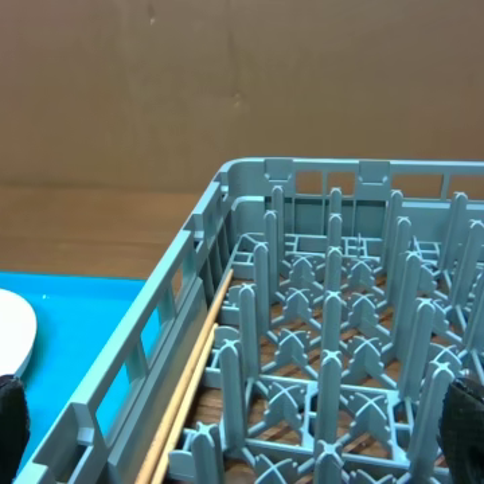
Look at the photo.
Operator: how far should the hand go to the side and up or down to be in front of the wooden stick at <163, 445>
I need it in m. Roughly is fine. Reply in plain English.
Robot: Adjust 0.04 metres to the left and 0.14 metres down.
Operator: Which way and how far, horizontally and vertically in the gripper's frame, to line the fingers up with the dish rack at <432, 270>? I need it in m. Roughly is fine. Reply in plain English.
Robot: The in-plane displacement from the gripper axis to the dish rack at <432, 270> amounts to 0.19 metres to the right and 0.13 metres down.
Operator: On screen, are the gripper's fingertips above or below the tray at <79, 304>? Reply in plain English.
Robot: In the photo, the gripper's fingertips are below the tray at <79, 304>.
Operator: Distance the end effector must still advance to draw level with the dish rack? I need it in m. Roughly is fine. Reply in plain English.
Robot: 0.30 metres in the pointing direction.
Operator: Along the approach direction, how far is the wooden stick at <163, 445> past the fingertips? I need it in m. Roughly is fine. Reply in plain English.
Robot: 0.11 metres more.
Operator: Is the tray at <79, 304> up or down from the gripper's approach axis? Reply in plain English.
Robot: To aim directly at the tray at <79, 304>, the end effector must shift, in its own frame, down.
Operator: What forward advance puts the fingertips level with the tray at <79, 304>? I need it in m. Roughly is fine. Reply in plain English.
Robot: Something like 0.28 metres.
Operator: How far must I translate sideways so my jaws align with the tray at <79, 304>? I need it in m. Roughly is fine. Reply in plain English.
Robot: From here, 0.15 metres to the left.
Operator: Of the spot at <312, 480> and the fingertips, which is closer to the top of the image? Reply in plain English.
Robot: The fingertips are nearer the top of the image than the spot at <312, 480>.
